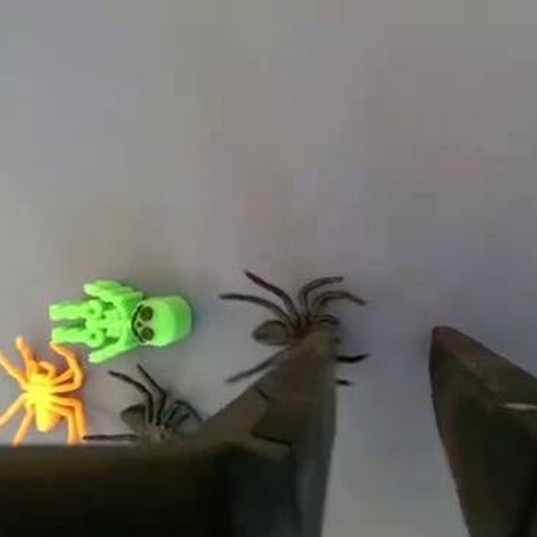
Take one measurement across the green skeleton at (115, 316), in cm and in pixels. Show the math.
True size: about 3.4 cm
Opposite edges: (51, 333), (184, 299)
Apparent size = sqrt((184 - 51)^2 + (333 - 299)^2) = 137 px
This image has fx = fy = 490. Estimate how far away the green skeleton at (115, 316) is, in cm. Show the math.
Distance = focal length * true size / apparent size = 490 * 3.4 / 137 = 12.2 cm
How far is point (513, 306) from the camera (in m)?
0.100
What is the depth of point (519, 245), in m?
0.099
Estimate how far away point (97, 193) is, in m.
0.122
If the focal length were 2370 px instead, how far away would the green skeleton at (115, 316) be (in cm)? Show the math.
Distance = focal length * true size / apparent size = 2370 * 3.4 / 137 = 58.8 cm
